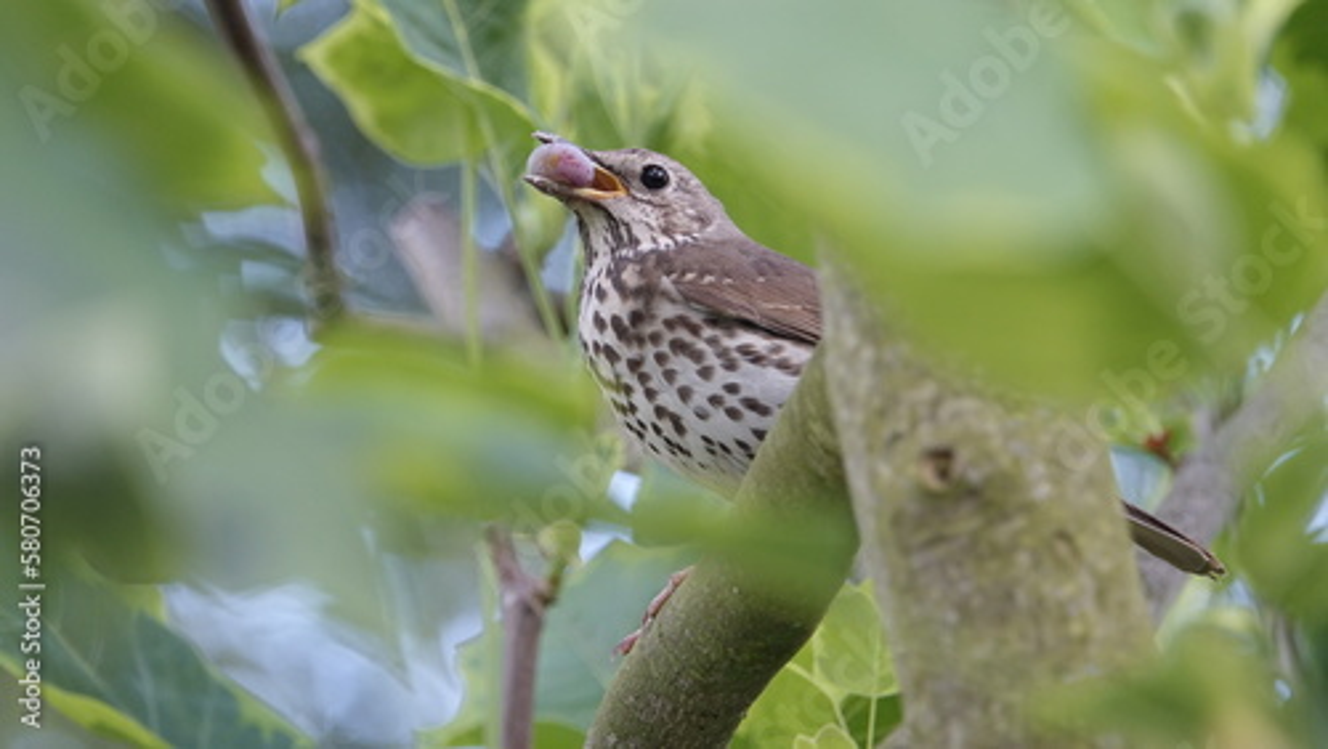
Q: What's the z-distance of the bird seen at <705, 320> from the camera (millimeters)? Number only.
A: 730
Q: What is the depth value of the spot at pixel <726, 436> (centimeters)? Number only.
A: 70.2
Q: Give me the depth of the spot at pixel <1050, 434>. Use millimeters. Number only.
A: 363
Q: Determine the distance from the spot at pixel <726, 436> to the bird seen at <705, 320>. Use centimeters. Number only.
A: 4.1
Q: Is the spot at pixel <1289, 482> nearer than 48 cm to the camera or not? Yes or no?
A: yes
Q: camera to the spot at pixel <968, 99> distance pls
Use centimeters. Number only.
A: 32.7
